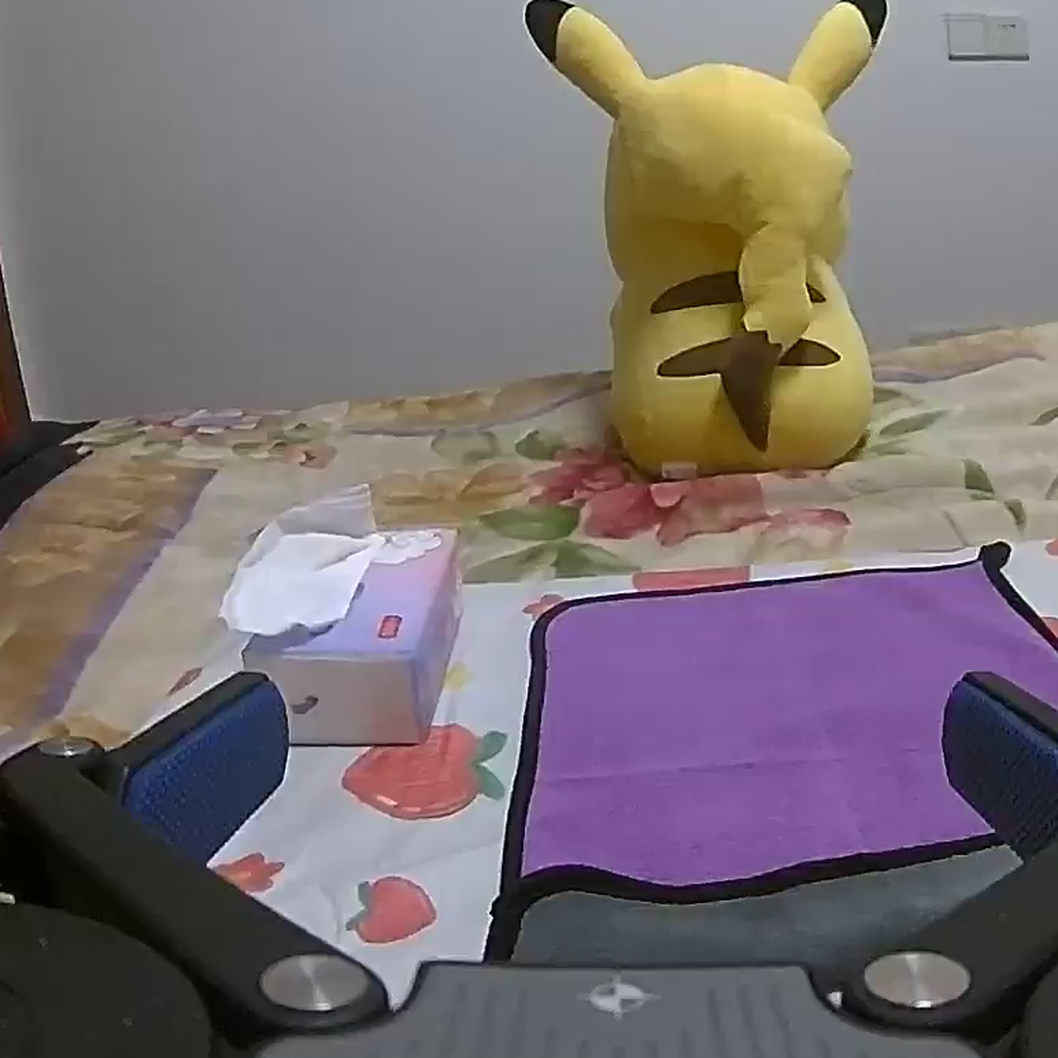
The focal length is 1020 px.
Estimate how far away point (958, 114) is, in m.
1.807
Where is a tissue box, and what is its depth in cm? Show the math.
Location: (365, 681)
Edges: (352, 604), (428, 728)
Span in pixels = sqrt((428 - 352)^2 + (728 - 604)^2) = 145 px
Real span: about 7.4 cm
Depth = focal length * real span / span in pixels = 1020 * 7.4 / 145 = 52.1 cm
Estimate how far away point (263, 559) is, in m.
0.538
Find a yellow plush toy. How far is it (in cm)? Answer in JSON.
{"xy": [737, 347], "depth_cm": 82.6}
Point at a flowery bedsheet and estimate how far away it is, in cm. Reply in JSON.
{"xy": [82, 620], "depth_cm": 64.3}
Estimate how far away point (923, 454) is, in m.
0.893
